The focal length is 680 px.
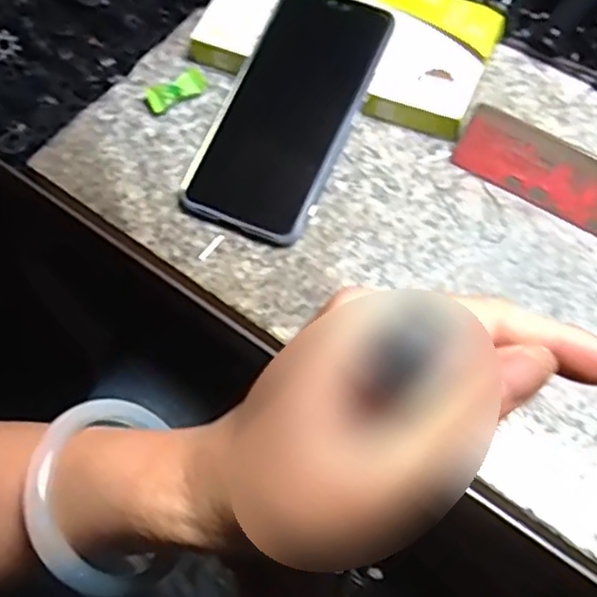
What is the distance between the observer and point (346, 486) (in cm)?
17.6

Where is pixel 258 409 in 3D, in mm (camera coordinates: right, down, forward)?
(-11, 31, 188)

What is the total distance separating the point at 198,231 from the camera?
1.282 feet

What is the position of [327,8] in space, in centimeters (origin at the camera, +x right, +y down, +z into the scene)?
(1.8, -17.7, 42.1)

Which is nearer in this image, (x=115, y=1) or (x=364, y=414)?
(x=364, y=414)

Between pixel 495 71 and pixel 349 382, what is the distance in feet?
1.092

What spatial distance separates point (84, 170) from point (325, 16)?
17.3cm

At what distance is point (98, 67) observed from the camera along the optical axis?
18.65 inches

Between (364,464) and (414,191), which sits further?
(414,191)

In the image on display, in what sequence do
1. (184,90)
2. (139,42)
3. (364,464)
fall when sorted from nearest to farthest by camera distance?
1. (364,464)
2. (184,90)
3. (139,42)

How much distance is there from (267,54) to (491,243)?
175 millimetres

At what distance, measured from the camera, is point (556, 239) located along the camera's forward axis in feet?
1.242

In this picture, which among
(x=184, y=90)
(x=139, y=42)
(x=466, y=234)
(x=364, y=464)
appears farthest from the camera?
(x=139, y=42)

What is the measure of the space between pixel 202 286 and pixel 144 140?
0.112 m

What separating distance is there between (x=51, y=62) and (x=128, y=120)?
8.0cm

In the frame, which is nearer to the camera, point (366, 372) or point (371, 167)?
point (366, 372)

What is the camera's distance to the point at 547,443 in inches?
12.83

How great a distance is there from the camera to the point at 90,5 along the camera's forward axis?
490 millimetres

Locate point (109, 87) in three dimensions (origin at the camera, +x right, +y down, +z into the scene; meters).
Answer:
(-0.123, -0.137, 0.450)

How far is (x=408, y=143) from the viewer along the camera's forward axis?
415 millimetres

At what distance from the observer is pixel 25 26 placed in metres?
0.464

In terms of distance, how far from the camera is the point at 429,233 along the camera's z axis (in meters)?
0.385

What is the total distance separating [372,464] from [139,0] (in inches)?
16.82
